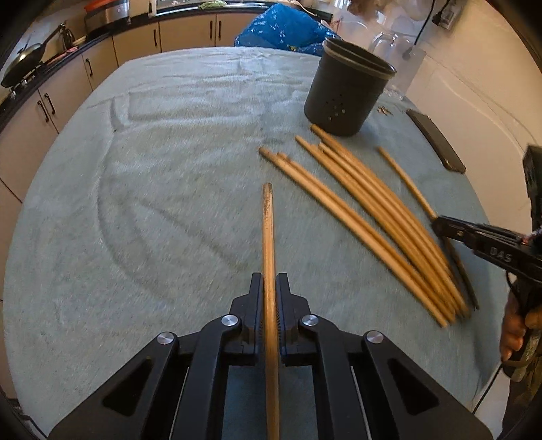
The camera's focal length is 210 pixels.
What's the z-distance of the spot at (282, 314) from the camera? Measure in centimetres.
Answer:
7.9 centimetres, roughly.
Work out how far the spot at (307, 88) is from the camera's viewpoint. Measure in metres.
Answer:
The camera is 0.266 metres from the spot at (307, 88).
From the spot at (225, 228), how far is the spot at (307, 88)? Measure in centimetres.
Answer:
26.1 centimetres or so.
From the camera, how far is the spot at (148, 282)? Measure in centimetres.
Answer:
I'd say 11.7 centimetres.
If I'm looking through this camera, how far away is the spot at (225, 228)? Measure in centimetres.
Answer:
Roughly 14.3 centimetres from the viewpoint.
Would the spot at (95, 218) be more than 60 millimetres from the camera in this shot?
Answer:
yep
